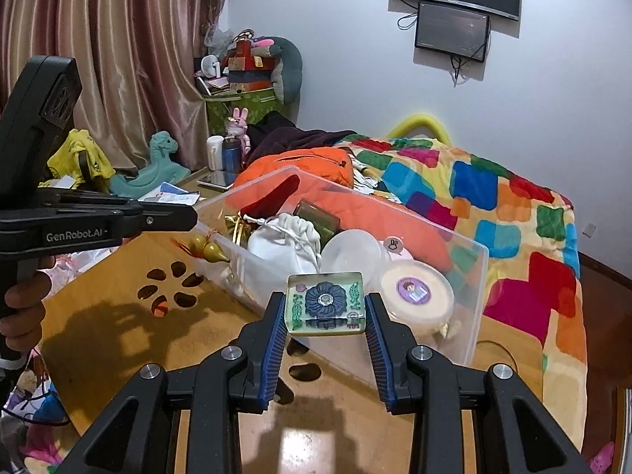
The dark flower near (326, 300) measures 0.018 metres across.
Of the dark flower near (326, 300) and the white drawstring bag, the one farther from the camera is the white drawstring bag.
In camera coordinates, the white lid near (417, 296) has a depth of 0.195 metres.
The distance of the white drawstring bag near (287, 240) from the dark flower near (326, 300) is about 0.122 metres.
